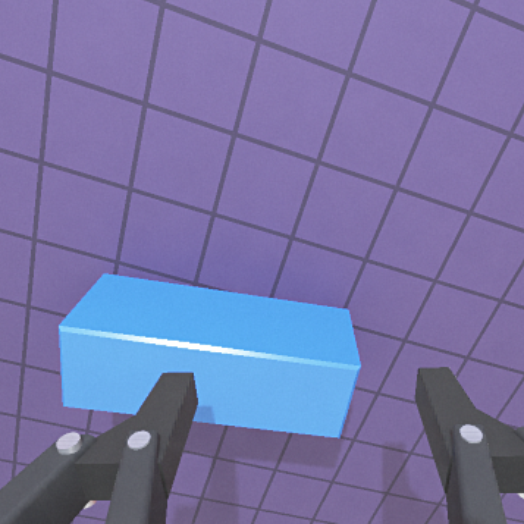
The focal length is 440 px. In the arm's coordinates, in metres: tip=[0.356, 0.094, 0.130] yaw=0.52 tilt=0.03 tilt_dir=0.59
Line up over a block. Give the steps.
Block: at (225, 351)
Going straight down, the gripper lands at: (302, 286)
Offset right in the image: about -0.024 m
Offset up in the image: about -0.002 m
Image right, in the arm's axes = (cos(yaw), sin(yaw)) = (cos(0.52), sin(0.52)) = (0.868, 0.497)
Image up, in the arm's axes = (-sin(yaw), cos(yaw)) = (-0.497, 0.868)
Move = offset right * image right + offset up * image up = -0.024 * (0.868, 0.497) + (-0.002) * (-0.497, 0.868) = (-0.020, -0.014) m
Goal = tip + move = (0.356, 0.094) + (-0.020, -0.014) = (0.336, 0.080) m
Distance to move = sqrt((-0.020)^2 + (-0.014)^2) = 0.024 m
Lined up before moving (within 0.02 m)? 0.024 >= 0.02, so no
